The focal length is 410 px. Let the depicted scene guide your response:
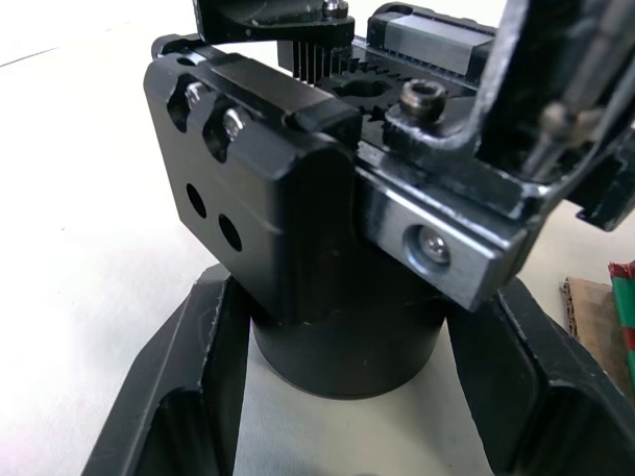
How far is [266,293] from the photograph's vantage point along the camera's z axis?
6.1 centimetres

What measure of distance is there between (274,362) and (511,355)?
46mm

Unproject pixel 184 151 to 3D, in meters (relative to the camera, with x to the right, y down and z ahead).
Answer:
(-0.021, -0.014, 0.065)

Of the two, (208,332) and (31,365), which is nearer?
(208,332)

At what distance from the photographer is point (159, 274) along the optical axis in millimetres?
113

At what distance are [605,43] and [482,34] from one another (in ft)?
0.111

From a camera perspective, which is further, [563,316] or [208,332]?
[563,316]

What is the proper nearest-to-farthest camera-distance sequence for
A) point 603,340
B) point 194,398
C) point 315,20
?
1. point 194,398
2. point 315,20
3. point 603,340

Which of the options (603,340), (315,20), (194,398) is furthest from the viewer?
(603,340)

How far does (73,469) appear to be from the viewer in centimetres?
7.9

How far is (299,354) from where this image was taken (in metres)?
0.080

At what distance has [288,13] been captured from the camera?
79 mm

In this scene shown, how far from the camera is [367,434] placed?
0.088 m

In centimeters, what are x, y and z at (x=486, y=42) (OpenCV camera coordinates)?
(2.7, -3.2, 6.7)

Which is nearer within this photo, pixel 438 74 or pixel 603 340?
pixel 438 74

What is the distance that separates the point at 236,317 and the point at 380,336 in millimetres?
27

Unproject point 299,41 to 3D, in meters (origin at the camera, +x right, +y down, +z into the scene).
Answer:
(-0.003, -0.038, 0.080)

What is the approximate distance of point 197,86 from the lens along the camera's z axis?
6.1 cm

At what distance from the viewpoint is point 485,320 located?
0.232ft

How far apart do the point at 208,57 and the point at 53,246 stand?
0.085 metres

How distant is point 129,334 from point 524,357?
87 mm

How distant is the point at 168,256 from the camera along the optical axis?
4.64 inches

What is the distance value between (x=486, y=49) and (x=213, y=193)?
0.048 metres
